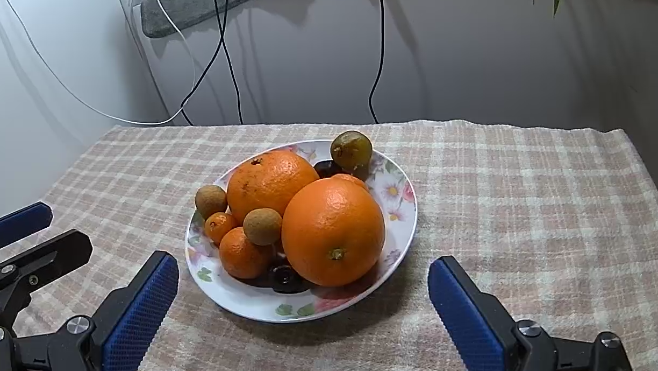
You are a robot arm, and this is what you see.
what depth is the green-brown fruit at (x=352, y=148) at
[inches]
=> 10.3 inches
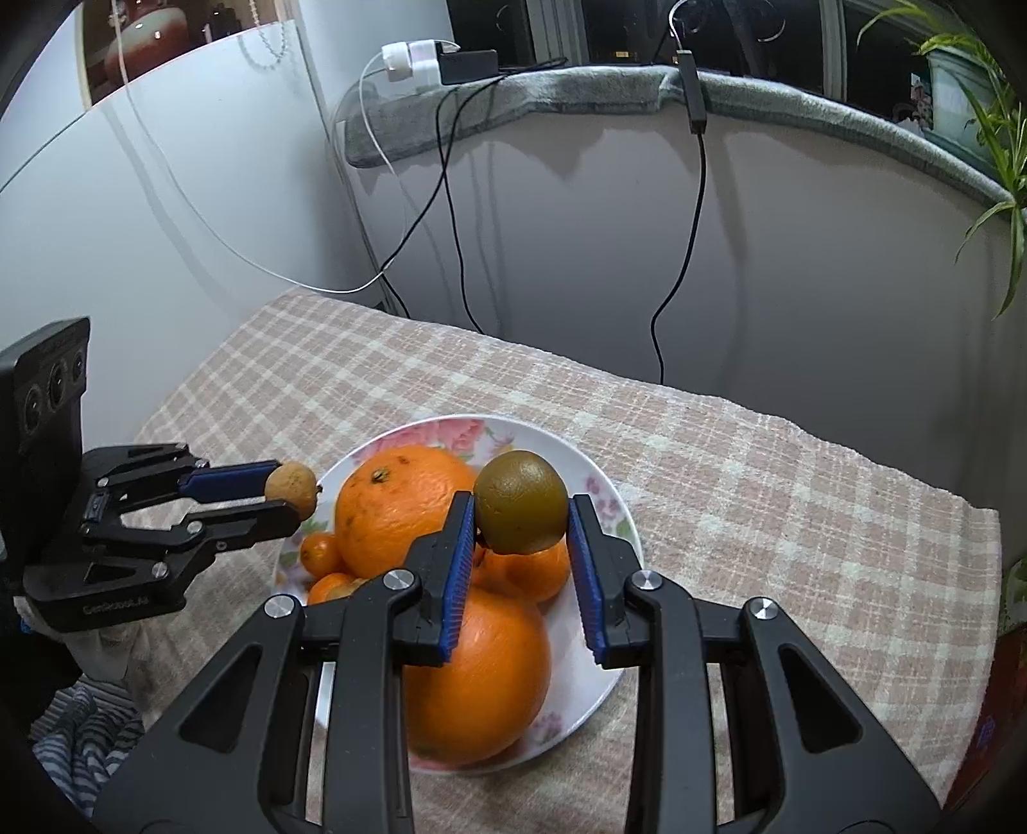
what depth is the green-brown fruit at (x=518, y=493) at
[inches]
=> 4.4 inches
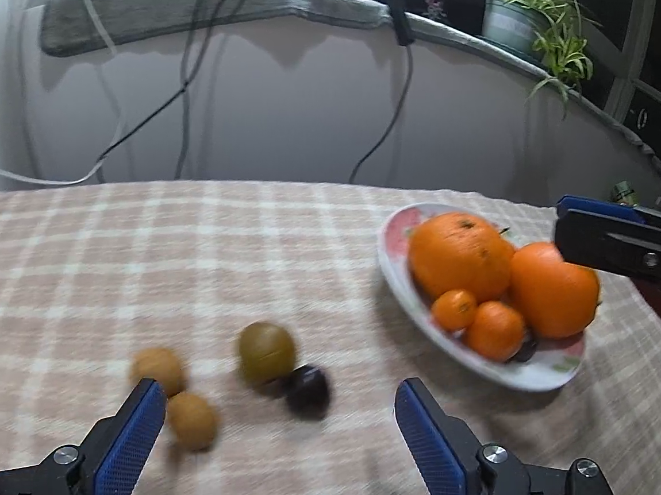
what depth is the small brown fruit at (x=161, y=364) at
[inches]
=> 6.2 inches
